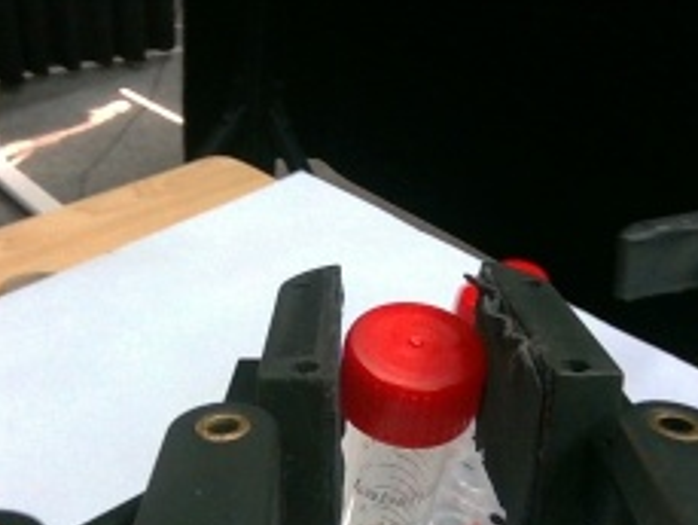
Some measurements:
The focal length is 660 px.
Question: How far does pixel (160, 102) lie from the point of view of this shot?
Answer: About 84.9 inches.

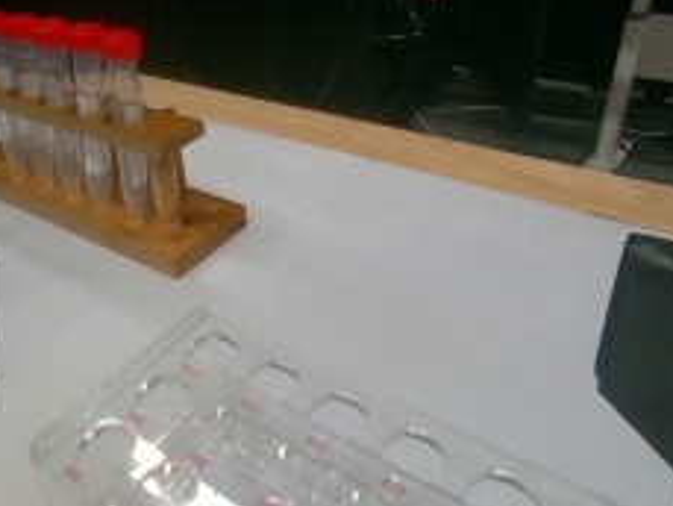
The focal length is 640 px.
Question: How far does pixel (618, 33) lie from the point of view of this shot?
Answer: About 77.1 inches.

